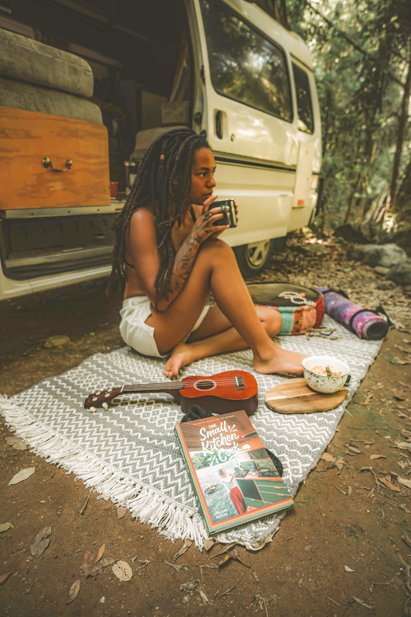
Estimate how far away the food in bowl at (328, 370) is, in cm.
160.0
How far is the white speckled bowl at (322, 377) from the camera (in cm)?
158.5
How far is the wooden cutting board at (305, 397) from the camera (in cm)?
156.2
